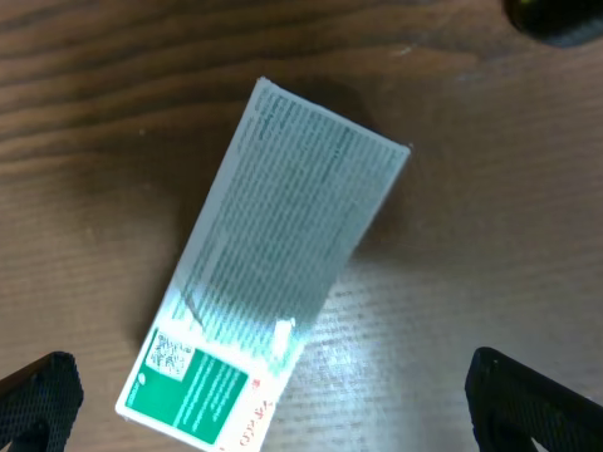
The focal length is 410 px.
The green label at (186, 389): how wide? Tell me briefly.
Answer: 33 mm or so.
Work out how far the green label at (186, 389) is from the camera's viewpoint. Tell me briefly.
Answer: Maybe 136 mm.
